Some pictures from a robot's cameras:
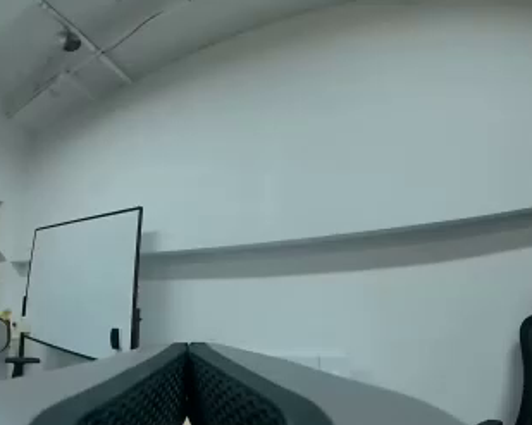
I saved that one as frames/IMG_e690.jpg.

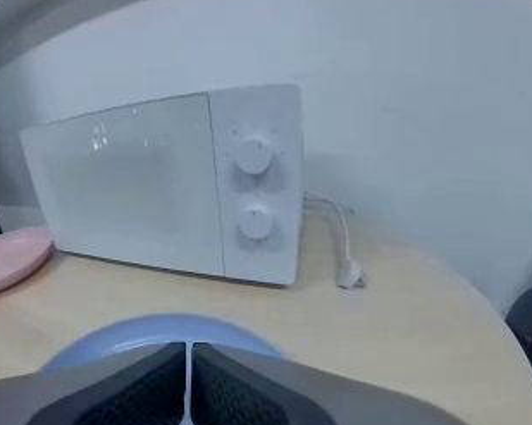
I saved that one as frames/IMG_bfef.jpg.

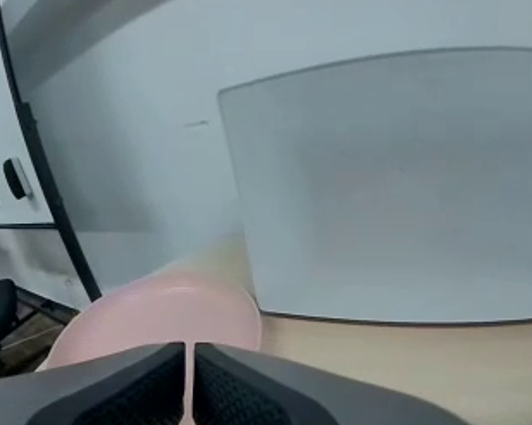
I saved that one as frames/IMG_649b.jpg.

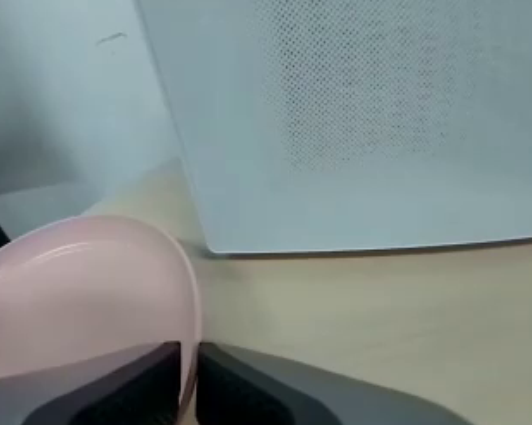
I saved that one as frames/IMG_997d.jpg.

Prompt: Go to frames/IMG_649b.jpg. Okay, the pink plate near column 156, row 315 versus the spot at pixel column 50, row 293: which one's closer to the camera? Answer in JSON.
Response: {"answer": "pink plate near column 156, row 315"}

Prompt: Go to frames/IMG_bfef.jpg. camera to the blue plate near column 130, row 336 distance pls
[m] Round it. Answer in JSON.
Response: {"answer_m": 0.2}

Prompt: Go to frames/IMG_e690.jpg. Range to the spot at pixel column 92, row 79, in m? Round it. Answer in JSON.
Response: {"answer_m": 1.9}

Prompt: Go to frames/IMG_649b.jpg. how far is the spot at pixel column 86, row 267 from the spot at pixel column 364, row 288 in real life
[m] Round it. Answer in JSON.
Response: {"answer_m": 0.7}

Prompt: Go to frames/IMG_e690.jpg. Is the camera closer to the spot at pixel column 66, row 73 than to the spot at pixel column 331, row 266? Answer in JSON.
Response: {"answer": false}

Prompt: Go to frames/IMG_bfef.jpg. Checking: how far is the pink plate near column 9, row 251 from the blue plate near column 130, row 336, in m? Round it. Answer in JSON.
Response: {"answer_m": 0.4}

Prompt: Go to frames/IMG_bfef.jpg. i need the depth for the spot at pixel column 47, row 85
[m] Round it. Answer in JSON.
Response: {"answer_m": 0.7}

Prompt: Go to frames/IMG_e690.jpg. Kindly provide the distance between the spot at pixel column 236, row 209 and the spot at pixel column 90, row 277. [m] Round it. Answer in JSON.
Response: {"answer_m": 1.0}

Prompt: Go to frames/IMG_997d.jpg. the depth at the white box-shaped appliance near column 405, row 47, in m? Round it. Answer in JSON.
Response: {"answer_m": 0.1}

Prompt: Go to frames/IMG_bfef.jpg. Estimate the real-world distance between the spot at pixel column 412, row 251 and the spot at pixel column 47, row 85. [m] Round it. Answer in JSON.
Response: {"answer_m": 1.2}

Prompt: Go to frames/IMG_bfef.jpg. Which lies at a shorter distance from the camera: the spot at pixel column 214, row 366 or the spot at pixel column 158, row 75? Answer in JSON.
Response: {"answer": "spot at pixel column 214, row 366"}

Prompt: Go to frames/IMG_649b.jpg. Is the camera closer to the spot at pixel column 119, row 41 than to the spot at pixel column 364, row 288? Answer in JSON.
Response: {"answer": false}

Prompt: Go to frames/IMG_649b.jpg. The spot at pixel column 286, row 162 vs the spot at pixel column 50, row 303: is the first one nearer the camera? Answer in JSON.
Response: {"answer": true}

